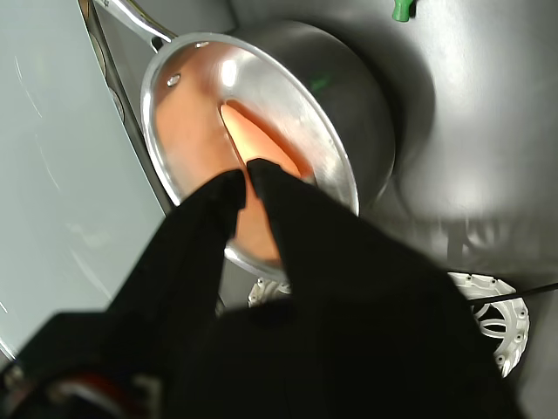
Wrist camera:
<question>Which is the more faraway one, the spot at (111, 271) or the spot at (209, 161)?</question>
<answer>The spot at (111, 271)</answer>
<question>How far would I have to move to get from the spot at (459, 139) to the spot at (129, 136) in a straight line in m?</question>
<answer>About 0.465 m</answer>
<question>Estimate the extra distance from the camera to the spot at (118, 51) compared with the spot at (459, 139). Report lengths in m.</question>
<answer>About 0.200 m</answer>
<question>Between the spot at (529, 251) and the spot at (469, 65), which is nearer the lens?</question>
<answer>The spot at (469, 65)</answer>
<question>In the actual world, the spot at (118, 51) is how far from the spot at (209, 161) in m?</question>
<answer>About 0.239 m</answer>
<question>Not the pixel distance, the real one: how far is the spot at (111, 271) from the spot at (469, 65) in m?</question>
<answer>About 0.535 m</answer>
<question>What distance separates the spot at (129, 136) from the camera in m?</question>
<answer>About 0.539 m</answer>
